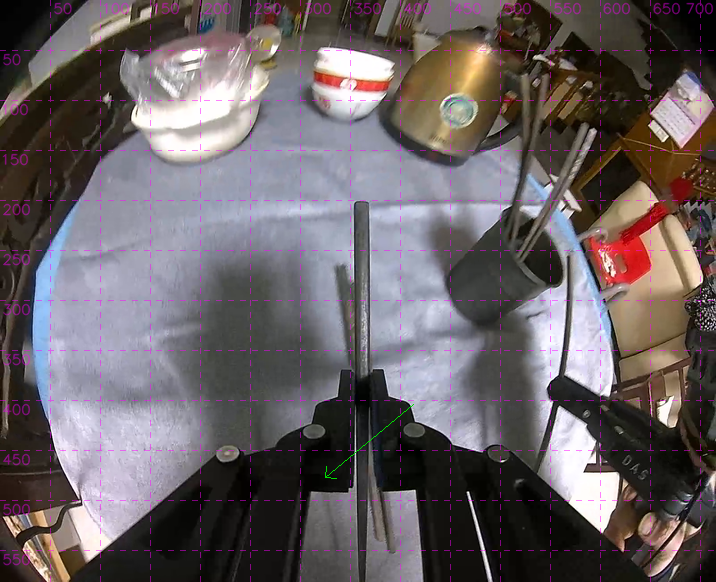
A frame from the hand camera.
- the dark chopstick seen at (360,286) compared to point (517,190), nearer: the dark chopstick seen at (360,286)
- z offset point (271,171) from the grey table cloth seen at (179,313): 8.3 centimeters
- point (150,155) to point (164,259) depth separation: 4.2 centimeters
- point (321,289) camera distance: 24.6 centimeters
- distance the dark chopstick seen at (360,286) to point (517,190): 17.7 centimeters
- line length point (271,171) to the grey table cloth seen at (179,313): 19.5 centimeters
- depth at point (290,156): 30.5 centimeters
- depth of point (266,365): 21.0 centimeters
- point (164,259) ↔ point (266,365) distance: 15.0 centimeters
